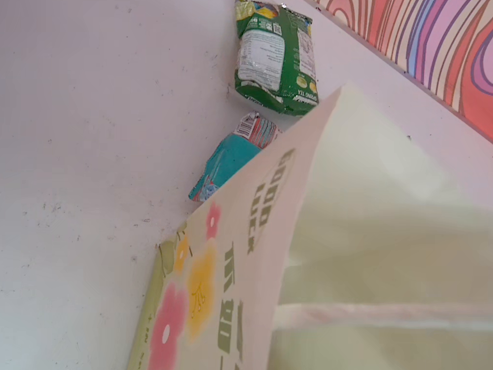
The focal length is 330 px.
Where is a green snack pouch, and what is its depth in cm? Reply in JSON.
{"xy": [276, 75], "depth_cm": 40.0}
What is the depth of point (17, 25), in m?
0.322
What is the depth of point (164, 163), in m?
0.352
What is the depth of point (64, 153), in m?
0.315
